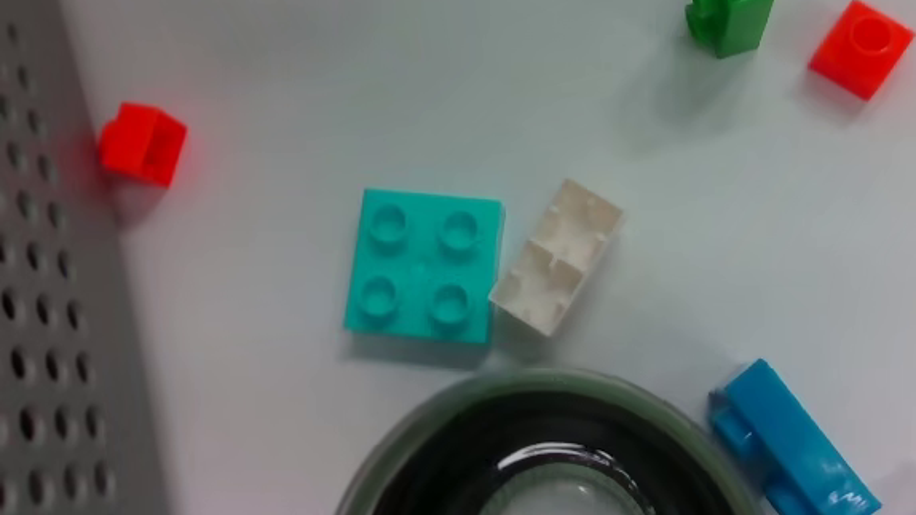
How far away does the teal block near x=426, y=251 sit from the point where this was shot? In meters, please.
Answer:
Its depth is about 0.207 m.
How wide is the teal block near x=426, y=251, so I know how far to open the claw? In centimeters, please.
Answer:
Around 3.1 cm across.
